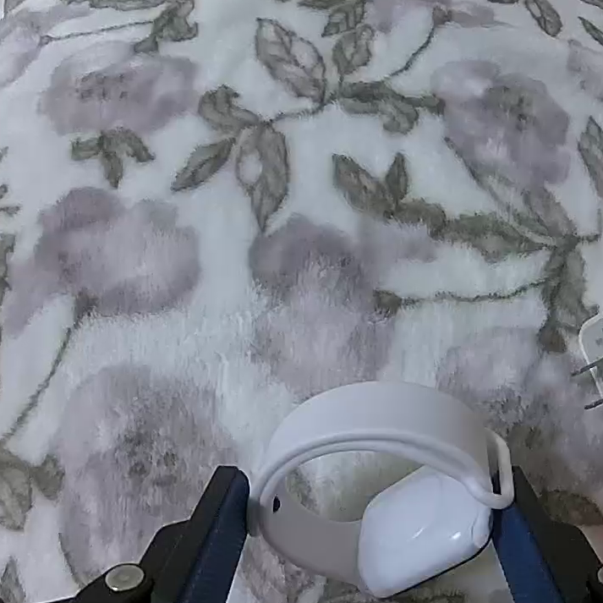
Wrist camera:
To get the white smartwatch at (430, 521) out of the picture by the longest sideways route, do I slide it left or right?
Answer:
left
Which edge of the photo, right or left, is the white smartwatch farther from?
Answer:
left
